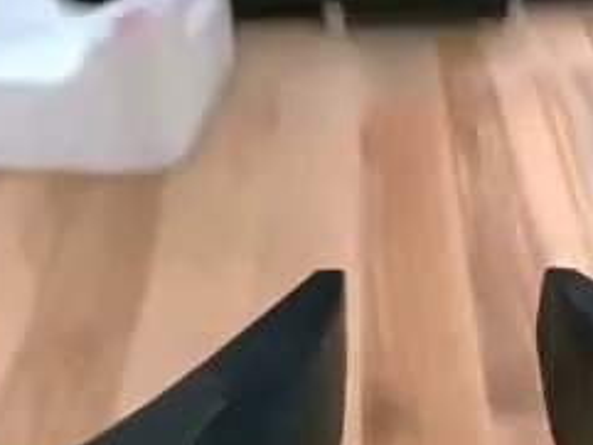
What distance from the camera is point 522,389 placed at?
275 mm

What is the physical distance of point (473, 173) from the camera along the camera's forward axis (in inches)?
14.37

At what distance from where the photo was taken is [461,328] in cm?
29.9

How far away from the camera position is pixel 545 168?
36.0 cm

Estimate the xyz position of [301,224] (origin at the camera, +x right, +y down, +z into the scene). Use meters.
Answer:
(0.003, 0.001, 0.353)

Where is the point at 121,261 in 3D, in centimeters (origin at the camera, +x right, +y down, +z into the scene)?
(-7.3, 1.6, 35.0)

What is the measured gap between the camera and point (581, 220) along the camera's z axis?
1.091ft

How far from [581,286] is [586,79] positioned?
34.2cm

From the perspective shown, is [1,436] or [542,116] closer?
[1,436]

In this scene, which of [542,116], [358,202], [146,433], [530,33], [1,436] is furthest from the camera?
[530,33]

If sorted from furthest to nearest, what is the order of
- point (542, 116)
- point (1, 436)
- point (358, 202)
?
1. point (542, 116)
2. point (358, 202)
3. point (1, 436)

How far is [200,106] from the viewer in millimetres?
413

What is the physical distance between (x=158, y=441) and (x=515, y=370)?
9.34 inches

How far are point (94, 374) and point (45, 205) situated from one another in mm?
110

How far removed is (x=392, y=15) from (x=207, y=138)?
0.494ft

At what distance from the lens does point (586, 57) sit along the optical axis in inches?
16.67

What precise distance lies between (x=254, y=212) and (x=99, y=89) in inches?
3.43

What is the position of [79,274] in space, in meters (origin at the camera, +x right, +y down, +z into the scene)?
(-0.090, 0.021, 0.348)

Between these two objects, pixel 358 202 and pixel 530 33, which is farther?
pixel 530 33

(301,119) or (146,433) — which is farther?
(301,119)

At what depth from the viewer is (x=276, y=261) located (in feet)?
1.108

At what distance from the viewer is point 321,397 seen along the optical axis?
0.083 meters

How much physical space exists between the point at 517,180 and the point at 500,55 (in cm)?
11.0
